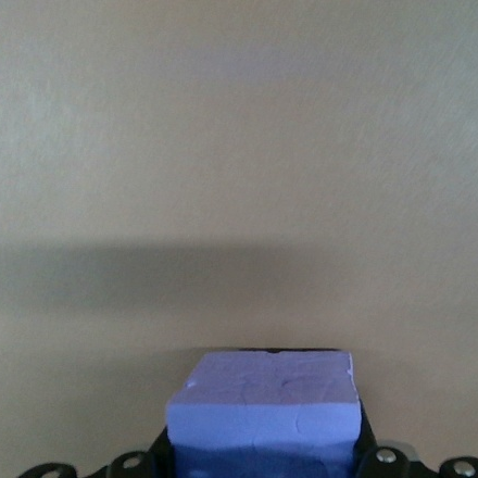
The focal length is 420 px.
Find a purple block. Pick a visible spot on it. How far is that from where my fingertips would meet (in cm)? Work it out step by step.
Where the fingertips would meet: pixel (272, 415), depth ≈ 16.4 cm
Purple block: pixel (265, 424), depth ≈ 12.1 cm
Ahead = object depth − fingertip depth = 12.1 − 16.4 = -4.3 cm
Right of the fingertips ≈ 0.1 cm
Down from the fingertips ≈ -1.3 cm
Straight-line distance = √(ahead² + right² + down²) = √((-4.3)² + 0.1² + (-1.3)²) = 4.5 cm
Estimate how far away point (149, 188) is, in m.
0.165
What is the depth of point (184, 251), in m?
0.168
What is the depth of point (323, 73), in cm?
15.3
